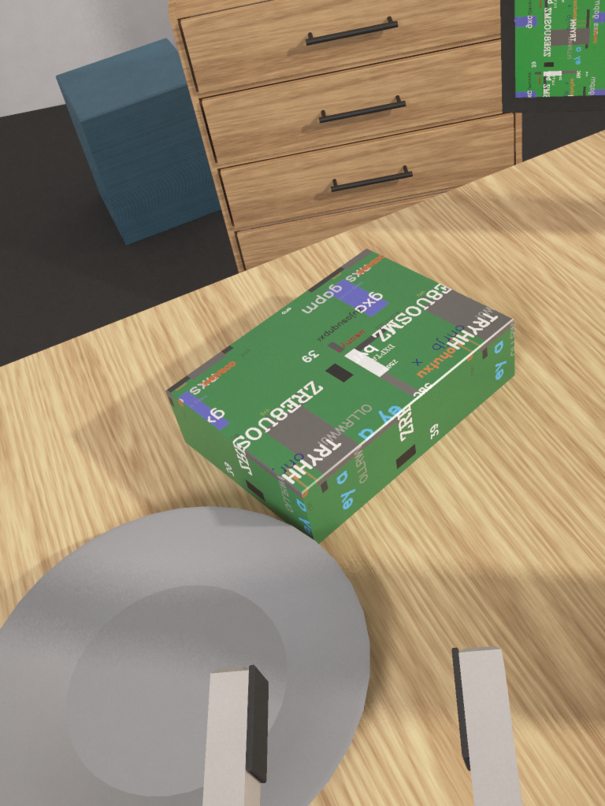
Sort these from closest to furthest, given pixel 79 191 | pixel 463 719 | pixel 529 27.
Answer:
pixel 463 719 < pixel 529 27 < pixel 79 191

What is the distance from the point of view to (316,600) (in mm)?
483

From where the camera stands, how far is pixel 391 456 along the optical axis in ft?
1.753

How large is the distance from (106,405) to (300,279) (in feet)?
0.588

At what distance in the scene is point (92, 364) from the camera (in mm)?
676

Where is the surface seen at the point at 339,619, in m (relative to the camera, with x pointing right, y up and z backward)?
(0.019, -0.112, -0.470)

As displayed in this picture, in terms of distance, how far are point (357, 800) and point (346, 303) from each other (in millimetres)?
305

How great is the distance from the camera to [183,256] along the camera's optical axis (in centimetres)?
238.4

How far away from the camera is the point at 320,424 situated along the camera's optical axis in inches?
20.61

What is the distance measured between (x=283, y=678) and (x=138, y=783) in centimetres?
8.5

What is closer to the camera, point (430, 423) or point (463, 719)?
point (463, 719)

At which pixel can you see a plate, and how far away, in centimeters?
[154,652], 48.9 centimeters

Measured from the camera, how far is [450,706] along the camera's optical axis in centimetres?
44.4

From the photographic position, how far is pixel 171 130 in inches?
90.98

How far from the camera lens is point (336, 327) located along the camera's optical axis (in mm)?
581

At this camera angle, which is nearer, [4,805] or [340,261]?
[4,805]

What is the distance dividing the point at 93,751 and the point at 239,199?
1.489 m

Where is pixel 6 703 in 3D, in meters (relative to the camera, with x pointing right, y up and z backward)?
(-0.152, -0.155, -0.470)
